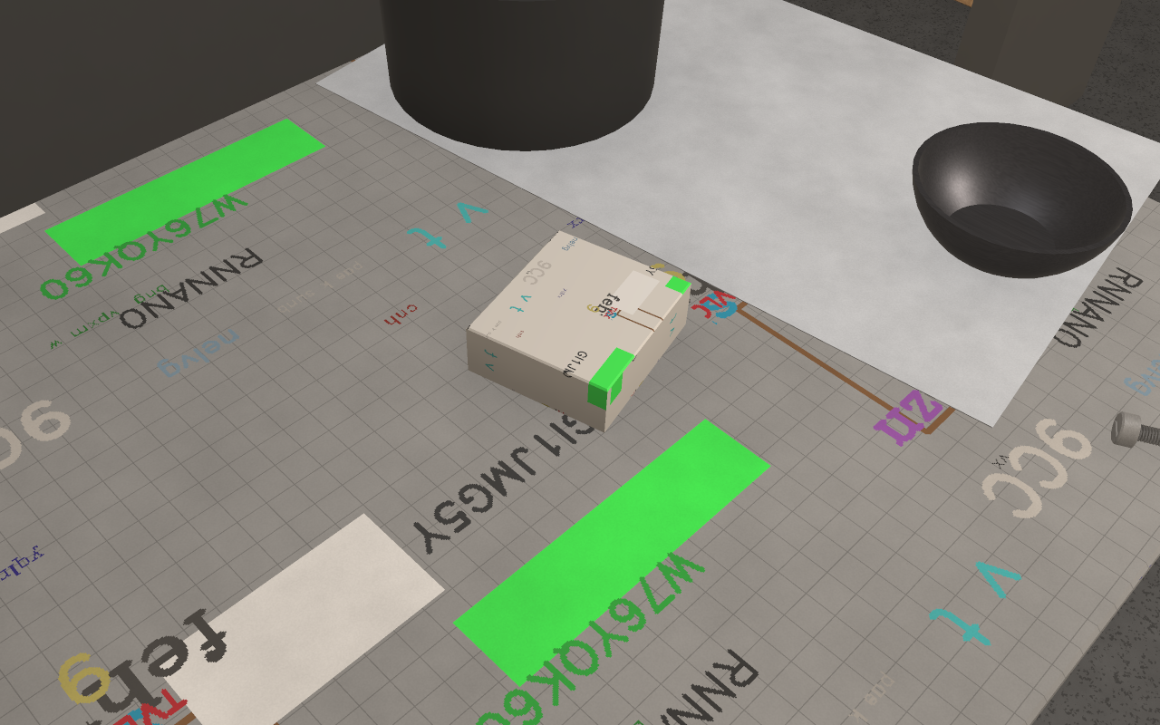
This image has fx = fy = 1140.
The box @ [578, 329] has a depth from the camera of 514 mm.
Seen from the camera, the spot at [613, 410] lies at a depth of 508 mm.
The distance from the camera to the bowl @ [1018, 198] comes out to 625 mm.
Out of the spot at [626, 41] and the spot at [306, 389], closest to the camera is the spot at [306, 389].
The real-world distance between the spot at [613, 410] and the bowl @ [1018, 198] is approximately 278 mm.
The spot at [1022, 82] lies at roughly 1960 mm from the camera.
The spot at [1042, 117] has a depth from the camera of 696 mm.
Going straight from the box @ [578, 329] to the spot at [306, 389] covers 128 mm.
